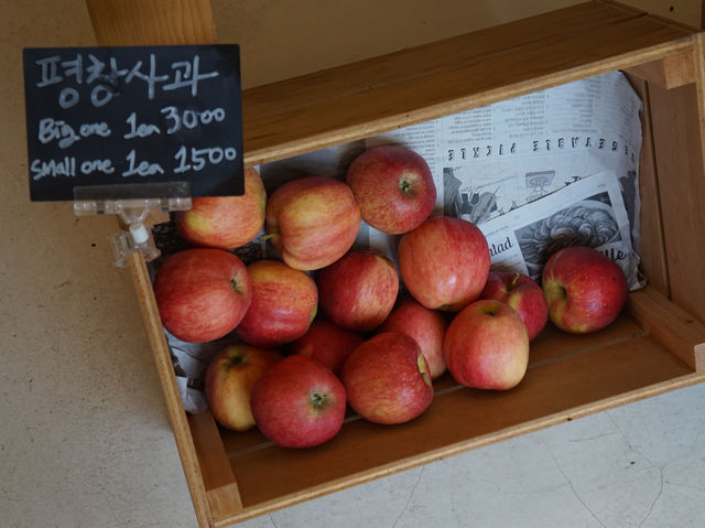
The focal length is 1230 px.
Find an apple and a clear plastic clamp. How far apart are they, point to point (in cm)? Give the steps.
Apple: at (202, 293), depth ~ 99.4 cm
Clear plastic clamp: at (132, 212), depth ~ 90.9 cm
Difference in the image plane ~ 7.4 cm
Depth difference = 99.4 - 90.9 = 8.5 cm
Straight-line distance = sqrt(difference in the image plane**2 + depth difference**2) = sqrt(7.4**2 + 8.5**2) = 11.3 cm
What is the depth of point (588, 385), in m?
1.063
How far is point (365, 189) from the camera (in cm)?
106.2
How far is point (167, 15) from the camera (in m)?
0.938
